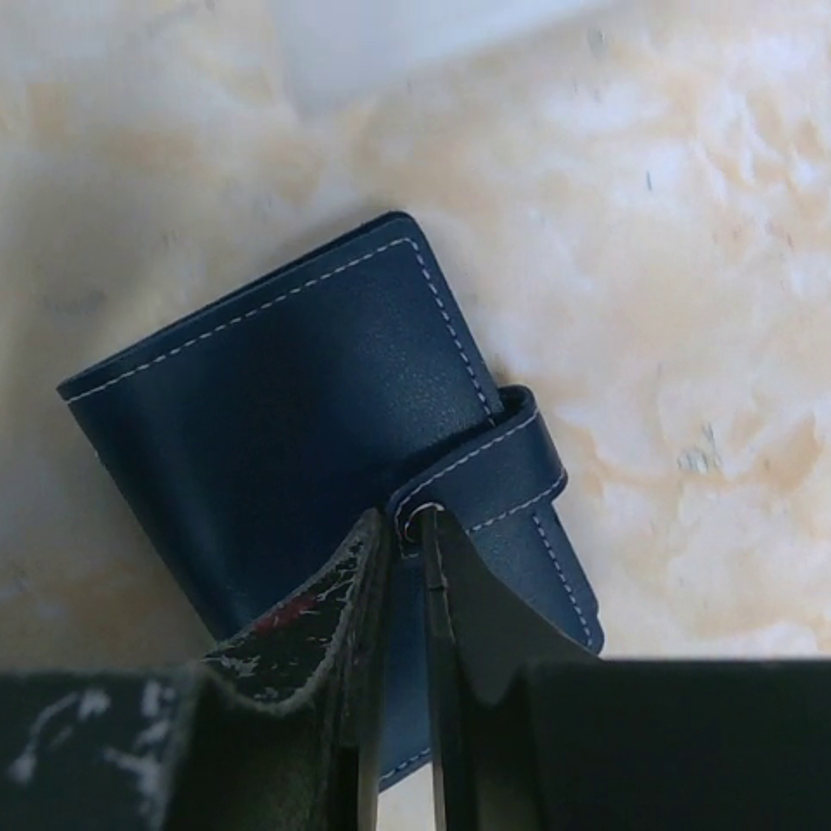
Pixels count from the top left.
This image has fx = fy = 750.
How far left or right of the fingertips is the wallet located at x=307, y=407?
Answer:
left 0.7 inches
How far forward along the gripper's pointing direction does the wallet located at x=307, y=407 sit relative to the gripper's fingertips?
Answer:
0.5 inches
